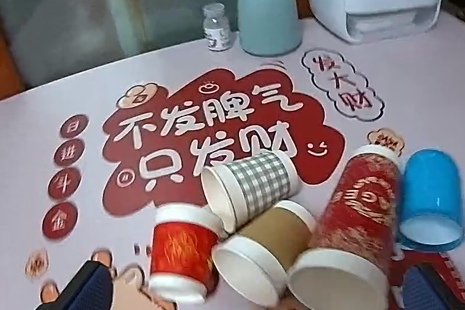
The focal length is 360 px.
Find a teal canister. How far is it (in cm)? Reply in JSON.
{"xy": [270, 26], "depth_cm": 60.2}
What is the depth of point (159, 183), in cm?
45.4
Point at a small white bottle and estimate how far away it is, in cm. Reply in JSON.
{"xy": [218, 31], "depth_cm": 65.4}
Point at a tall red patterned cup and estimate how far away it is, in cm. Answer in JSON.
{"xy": [342, 271], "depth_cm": 25.9}
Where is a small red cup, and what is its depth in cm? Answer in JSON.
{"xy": [188, 232], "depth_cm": 32.3}
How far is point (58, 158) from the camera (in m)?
0.509
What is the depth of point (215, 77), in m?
0.614
